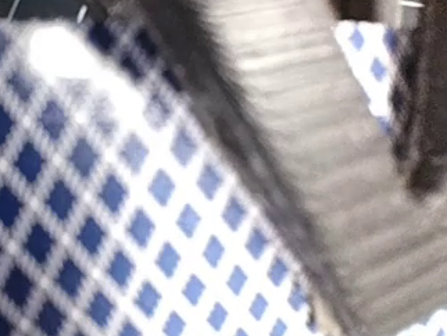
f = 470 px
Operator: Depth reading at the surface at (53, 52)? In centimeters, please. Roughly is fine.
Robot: 3cm.
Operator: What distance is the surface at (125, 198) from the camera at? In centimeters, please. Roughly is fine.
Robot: 4cm.
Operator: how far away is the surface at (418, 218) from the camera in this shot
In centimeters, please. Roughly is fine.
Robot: 4cm.
